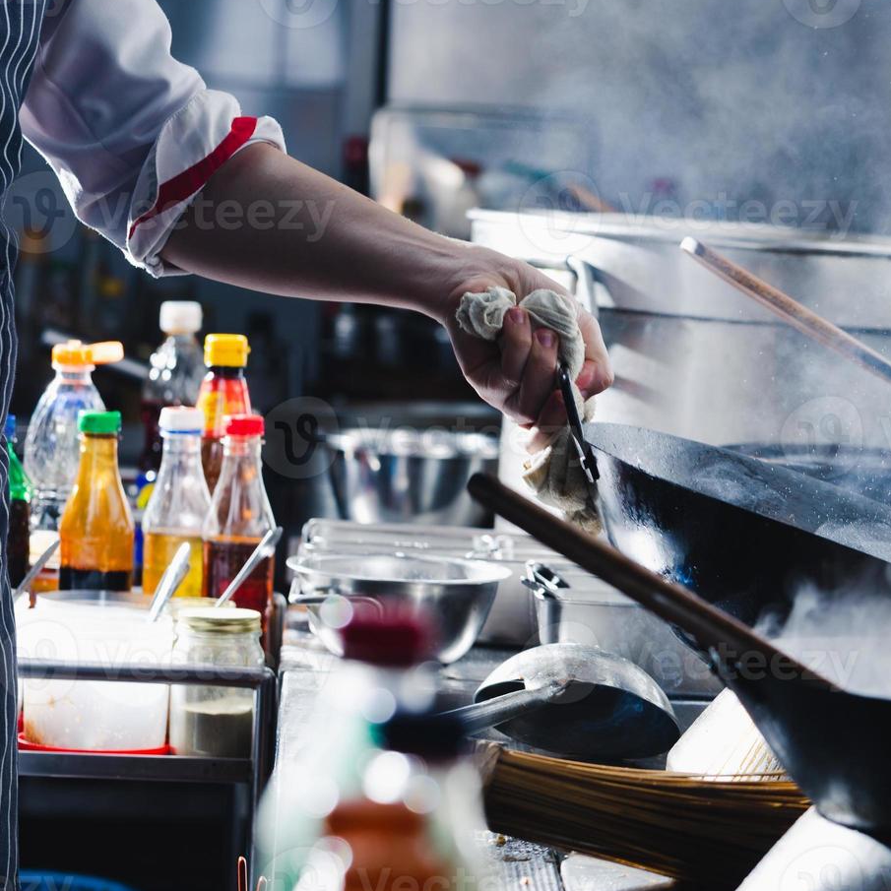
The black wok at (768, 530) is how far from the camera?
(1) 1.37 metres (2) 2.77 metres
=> 1
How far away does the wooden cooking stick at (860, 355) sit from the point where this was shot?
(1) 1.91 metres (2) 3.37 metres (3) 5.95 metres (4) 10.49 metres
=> 1
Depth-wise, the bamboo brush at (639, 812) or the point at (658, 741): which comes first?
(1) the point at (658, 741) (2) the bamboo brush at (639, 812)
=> 2
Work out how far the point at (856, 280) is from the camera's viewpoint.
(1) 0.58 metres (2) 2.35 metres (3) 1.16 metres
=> 2
